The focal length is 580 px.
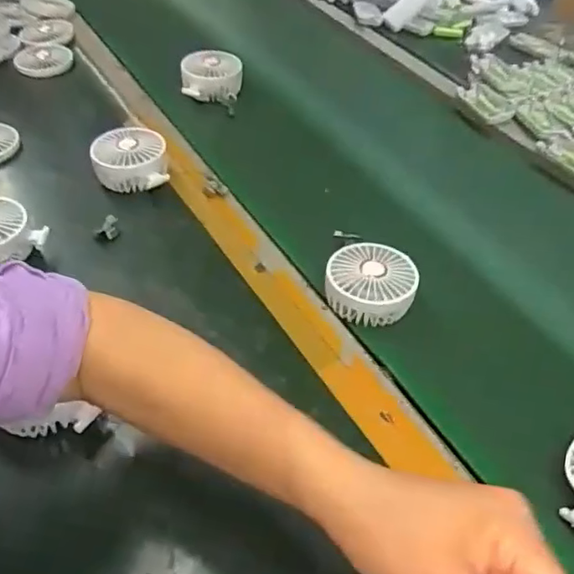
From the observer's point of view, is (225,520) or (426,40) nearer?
(225,520)

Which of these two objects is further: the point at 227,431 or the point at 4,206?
the point at 4,206

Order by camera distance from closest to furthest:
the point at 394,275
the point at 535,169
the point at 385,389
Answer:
the point at 385,389 → the point at 394,275 → the point at 535,169

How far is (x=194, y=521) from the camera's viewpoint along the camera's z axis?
1.364ft

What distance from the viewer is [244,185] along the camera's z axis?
2.767 feet

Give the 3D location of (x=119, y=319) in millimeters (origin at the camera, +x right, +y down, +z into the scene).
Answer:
(-104, 21, 354)

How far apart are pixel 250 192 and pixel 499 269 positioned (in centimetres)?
35.6

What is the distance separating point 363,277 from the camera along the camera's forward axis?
1.828 ft

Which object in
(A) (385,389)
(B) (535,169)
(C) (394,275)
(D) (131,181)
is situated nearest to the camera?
(A) (385,389)

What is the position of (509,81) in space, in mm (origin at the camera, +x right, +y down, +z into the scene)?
(317, -289, 880)

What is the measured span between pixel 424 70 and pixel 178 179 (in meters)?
0.472

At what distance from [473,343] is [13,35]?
0.816 m

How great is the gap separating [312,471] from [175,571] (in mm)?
187

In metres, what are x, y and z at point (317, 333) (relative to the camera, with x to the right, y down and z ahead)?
(0.028, 0.045, 0.548)

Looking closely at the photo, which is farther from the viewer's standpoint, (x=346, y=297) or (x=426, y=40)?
(x=426, y=40)

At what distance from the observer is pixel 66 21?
37.21 inches

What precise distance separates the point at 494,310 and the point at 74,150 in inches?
21.74

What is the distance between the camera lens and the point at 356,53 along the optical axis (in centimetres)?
105.7

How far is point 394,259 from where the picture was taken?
57.8 centimetres

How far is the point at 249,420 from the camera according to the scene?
0.962 feet

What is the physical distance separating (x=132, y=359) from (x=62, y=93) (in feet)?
2.157

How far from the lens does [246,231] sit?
25.15 inches

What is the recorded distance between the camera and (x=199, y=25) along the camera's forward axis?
1217 millimetres
